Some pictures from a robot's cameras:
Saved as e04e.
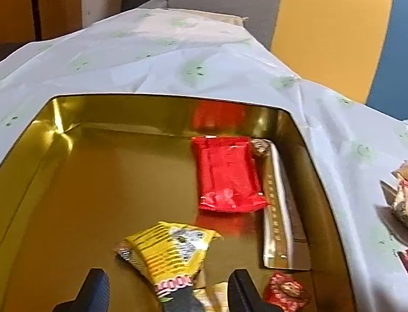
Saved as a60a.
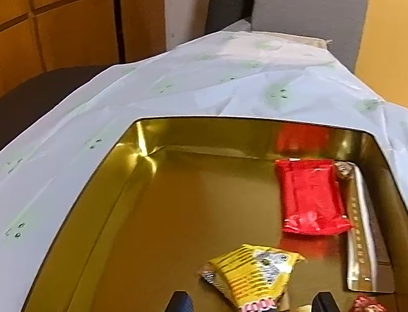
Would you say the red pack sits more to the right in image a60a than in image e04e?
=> Yes.
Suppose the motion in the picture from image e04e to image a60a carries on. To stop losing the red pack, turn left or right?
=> Right.
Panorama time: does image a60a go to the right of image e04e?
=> No.
